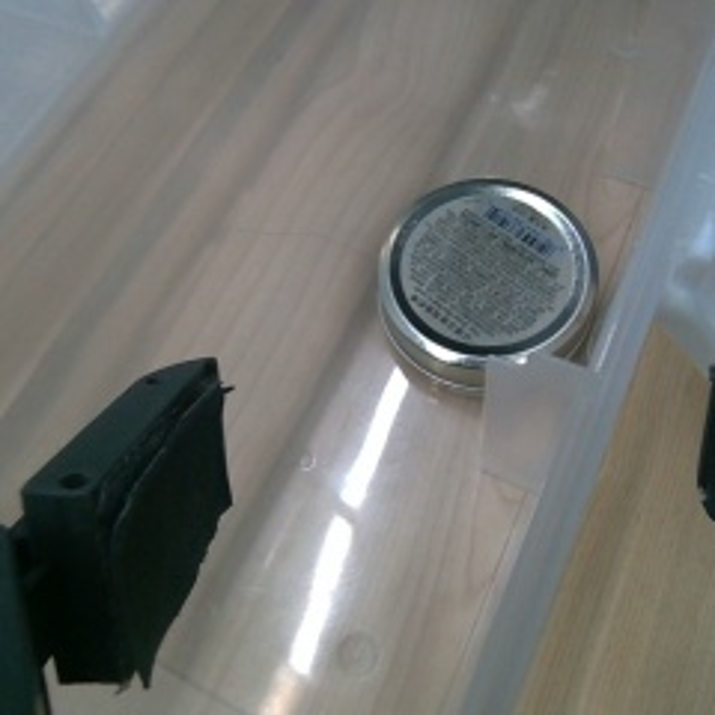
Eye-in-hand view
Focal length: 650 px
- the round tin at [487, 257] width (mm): 69
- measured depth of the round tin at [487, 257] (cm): 20.1
